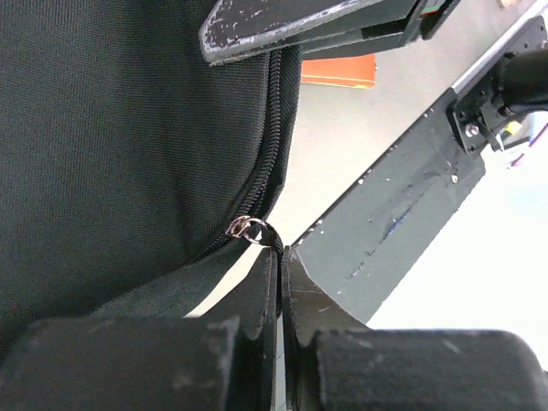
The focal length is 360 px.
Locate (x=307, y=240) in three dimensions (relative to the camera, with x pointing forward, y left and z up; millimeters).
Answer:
(287, -27, -28)

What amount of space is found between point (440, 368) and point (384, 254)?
31.3 cm

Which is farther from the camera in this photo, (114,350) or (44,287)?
(44,287)

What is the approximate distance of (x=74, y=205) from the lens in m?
0.169

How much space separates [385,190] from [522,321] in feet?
1.167

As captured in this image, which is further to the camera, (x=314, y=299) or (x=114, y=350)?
(x=314, y=299)

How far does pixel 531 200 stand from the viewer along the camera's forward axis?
469mm

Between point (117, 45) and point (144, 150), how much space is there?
50mm

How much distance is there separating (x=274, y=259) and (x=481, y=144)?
34.8cm

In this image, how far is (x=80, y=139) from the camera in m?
0.166

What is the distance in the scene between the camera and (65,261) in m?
0.170

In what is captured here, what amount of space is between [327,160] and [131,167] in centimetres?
15.9

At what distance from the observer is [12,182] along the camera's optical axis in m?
0.155

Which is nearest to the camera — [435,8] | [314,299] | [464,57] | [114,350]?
[114,350]

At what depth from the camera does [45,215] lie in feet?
0.535

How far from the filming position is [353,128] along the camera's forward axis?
0.977 ft

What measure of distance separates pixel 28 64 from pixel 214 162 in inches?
3.47

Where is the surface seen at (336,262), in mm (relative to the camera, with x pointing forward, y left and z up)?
(302, -53, -48)

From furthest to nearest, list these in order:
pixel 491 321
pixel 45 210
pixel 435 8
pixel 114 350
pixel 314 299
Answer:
pixel 491 321 > pixel 45 210 > pixel 435 8 > pixel 314 299 > pixel 114 350

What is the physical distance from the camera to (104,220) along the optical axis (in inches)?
6.93

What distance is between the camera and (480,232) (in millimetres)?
411

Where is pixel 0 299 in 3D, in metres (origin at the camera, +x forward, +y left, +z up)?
(0.159, 0.122, -0.042)

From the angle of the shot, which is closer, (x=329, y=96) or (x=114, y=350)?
(x=114, y=350)
